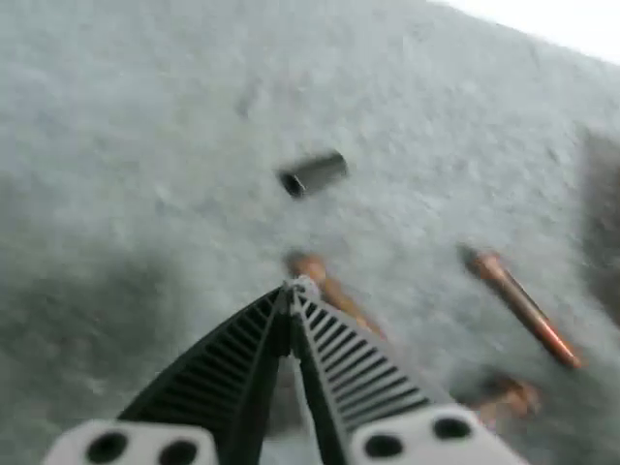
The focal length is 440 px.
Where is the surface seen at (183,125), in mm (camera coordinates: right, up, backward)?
(-76, 65, -264)

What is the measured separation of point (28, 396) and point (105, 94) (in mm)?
177

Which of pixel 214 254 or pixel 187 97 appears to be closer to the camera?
pixel 214 254

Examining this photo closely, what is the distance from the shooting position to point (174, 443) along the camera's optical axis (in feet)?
0.237

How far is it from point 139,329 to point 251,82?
18.2cm

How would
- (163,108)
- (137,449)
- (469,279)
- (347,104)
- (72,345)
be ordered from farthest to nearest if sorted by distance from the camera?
(347,104) > (163,108) > (469,279) > (72,345) > (137,449)

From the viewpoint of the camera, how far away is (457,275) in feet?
0.798

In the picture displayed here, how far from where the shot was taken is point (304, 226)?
0.240 meters

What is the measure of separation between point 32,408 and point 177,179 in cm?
12.6

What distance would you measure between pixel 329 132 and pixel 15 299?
0.195 m

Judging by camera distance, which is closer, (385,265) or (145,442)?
(145,442)

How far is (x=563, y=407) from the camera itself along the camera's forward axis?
0.214 metres

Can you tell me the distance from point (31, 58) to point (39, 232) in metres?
0.133

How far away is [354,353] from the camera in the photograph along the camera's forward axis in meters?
0.102

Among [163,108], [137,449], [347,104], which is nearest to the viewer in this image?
[137,449]

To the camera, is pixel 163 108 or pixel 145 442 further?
pixel 163 108

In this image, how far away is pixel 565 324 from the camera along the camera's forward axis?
24.1 centimetres

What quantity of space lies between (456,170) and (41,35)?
0.286m

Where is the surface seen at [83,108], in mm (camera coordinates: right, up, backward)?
(-132, 73, -256)

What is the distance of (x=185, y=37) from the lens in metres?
0.312

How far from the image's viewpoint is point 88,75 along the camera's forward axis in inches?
10.73

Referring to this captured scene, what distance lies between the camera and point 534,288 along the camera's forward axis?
250 mm

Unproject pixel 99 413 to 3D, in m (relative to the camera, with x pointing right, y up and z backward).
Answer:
(-0.083, -0.070, -0.172)
